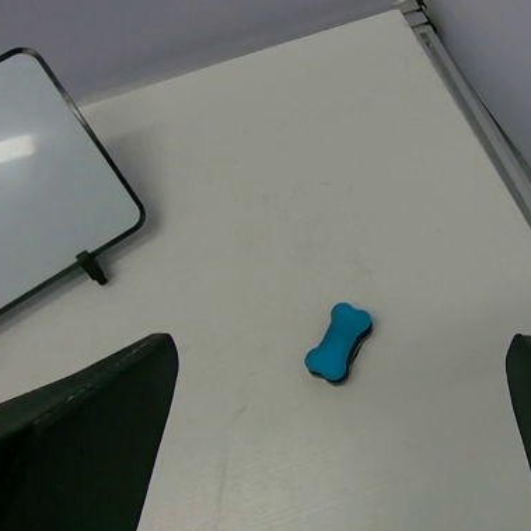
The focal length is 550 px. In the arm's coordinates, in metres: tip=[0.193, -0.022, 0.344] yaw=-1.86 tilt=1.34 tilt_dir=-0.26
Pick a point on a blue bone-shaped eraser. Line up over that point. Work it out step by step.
Blue bone-shaped eraser: pixel (329, 360)
Where the gripper would land: (391, 479)
Gap right in the picture ≈ -0.049 m
Gap up in the picture ≈ 0.097 m
Picture right, in the arm's axes = (cos(yaw), sin(yaw)) = (cos(-1.86), sin(-1.86)) = (-0.285, -0.958)
Picture up, in the arm's axes = (-sin(yaw), cos(yaw)) = (0.958, -0.285)
Move = gap right × picture right + gap up × picture up = -0.049 × (-0.285, -0.958) + 0.097 × (0.958, -0.285) = (0.107, 0.019) m
Goal = tip + move = (0.193, -0.022) + (0.107, 0.019) = (0.300, -0.003) m
Distance to move = √(0.107² + 0.019²) = 0.109 m
Lined up already (within 0.02 m)? 0.109 ≥ 0.02, so no
